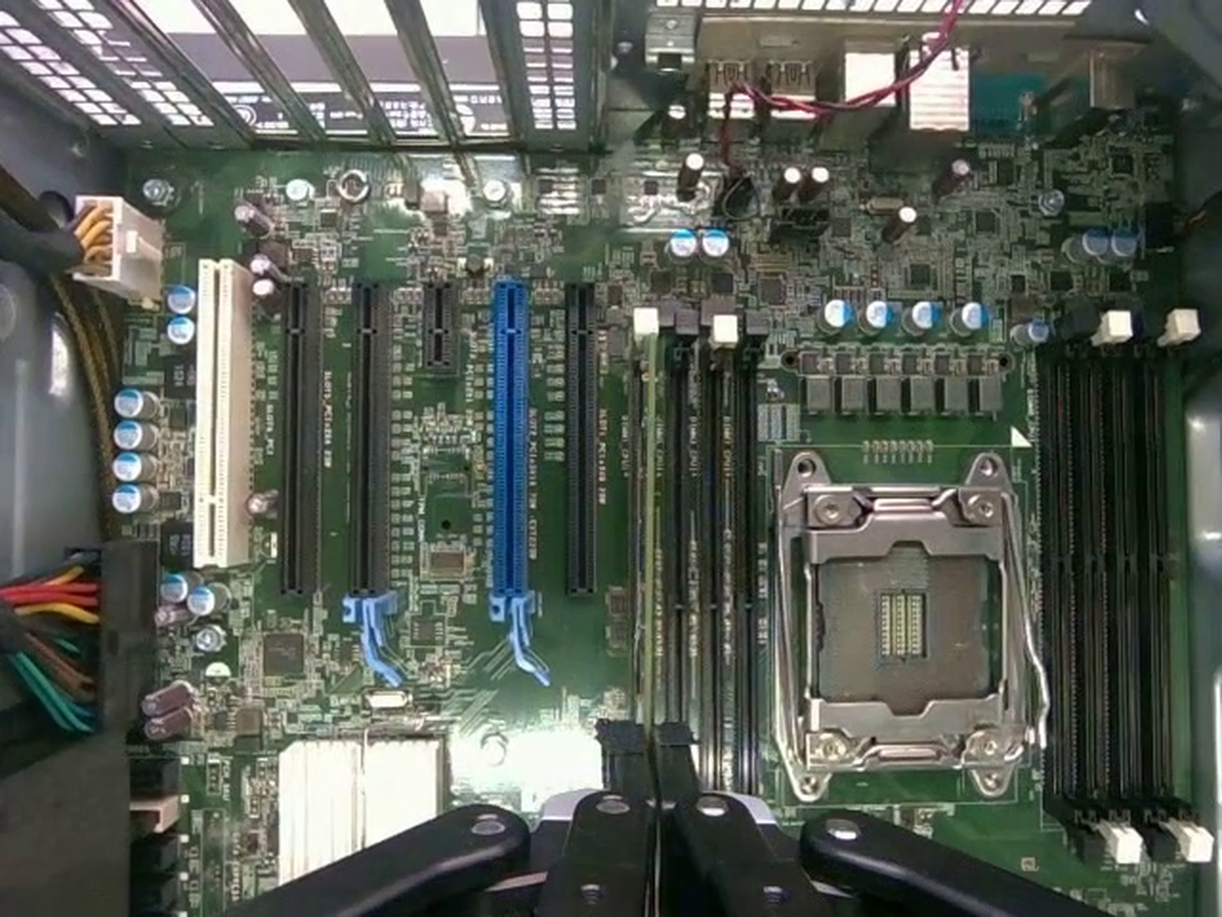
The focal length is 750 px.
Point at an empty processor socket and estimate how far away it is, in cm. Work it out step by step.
Location: (898, 621)
Opposite edges: (903, 484), (909, 764)
Apparent span = √((909 - 903)² + (764 - 484)²) = 280 px
Real span ≈ 8.2 cm
Distance = focal length × real span / apparent span = 750 × 8.2 / 280 = 22.0 cm
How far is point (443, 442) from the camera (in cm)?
22.3
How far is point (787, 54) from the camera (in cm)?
20.7
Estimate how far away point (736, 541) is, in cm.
22.2
